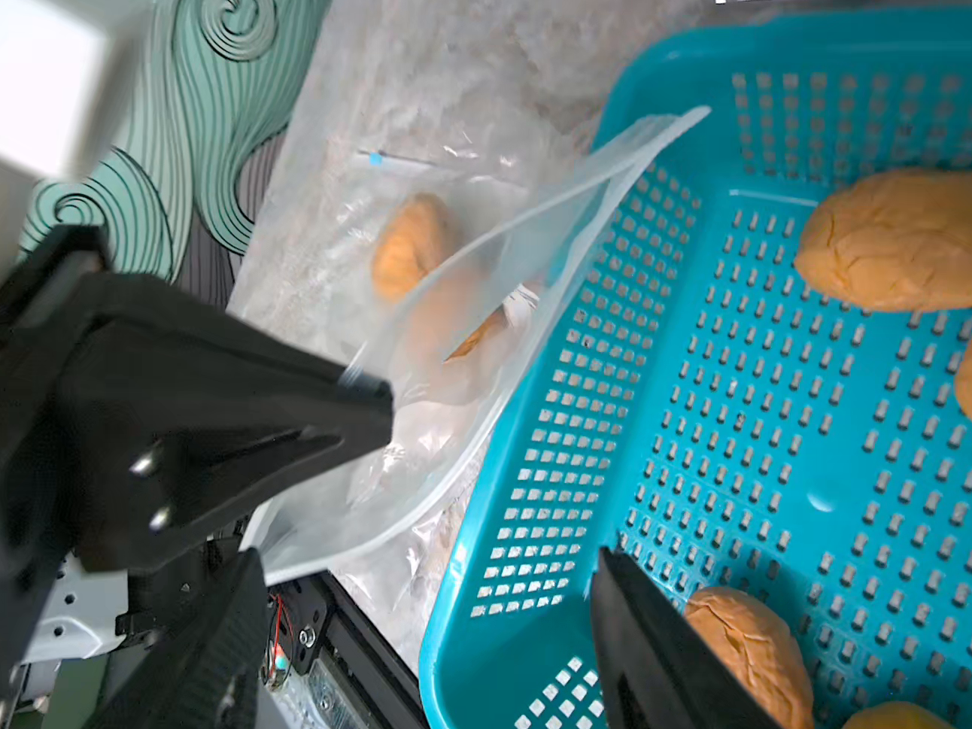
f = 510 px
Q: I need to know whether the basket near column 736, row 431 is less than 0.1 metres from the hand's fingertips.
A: Nope
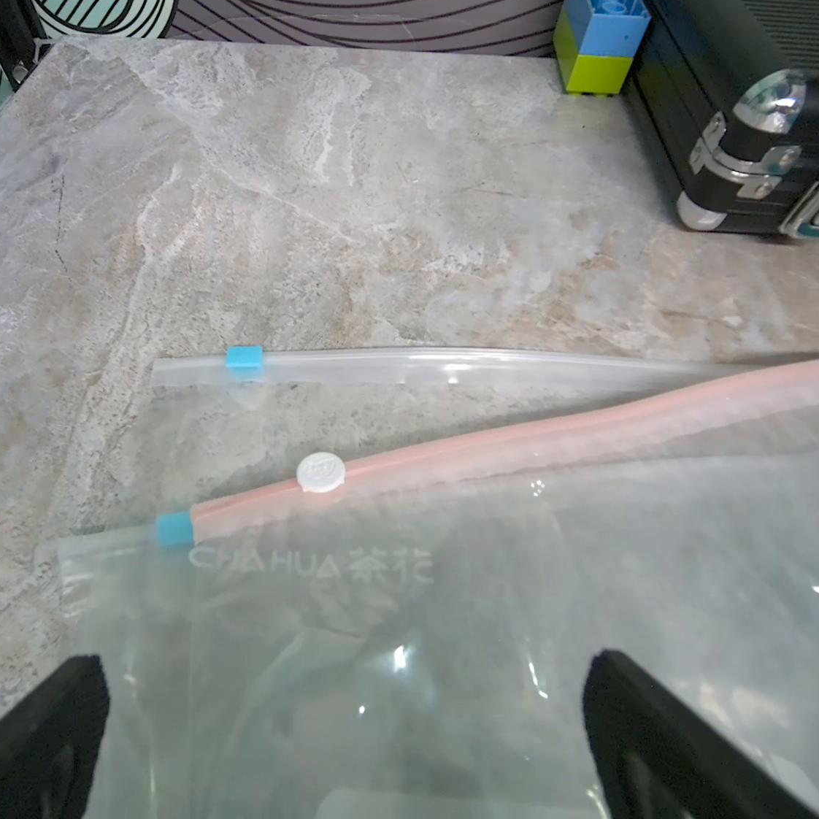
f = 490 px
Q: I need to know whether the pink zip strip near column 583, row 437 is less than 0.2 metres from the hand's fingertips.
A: Yep
